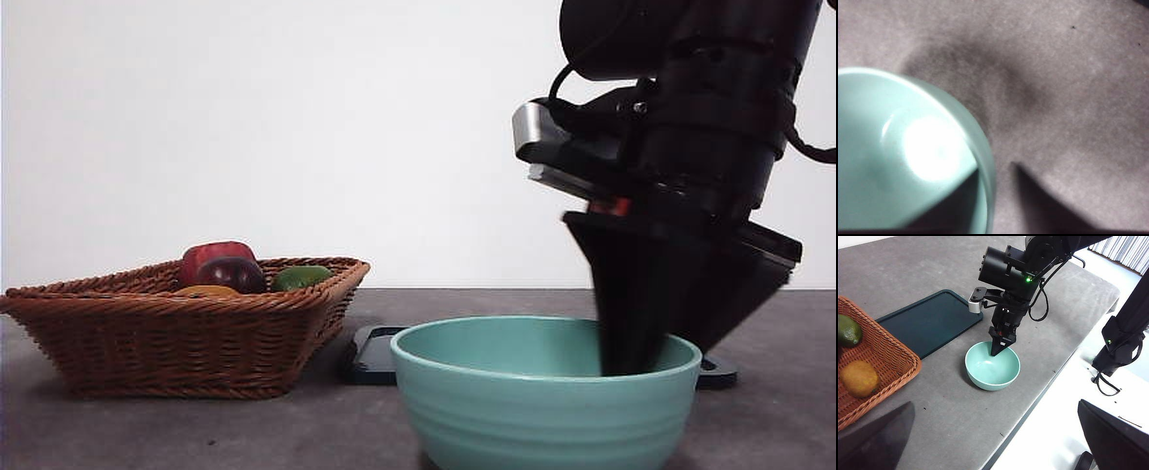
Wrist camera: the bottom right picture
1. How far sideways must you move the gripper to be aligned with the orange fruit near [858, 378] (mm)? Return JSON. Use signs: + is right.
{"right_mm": -244}
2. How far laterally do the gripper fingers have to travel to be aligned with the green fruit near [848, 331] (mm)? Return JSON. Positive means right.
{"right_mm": -302}
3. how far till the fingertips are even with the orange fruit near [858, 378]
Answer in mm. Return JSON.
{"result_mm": 244}
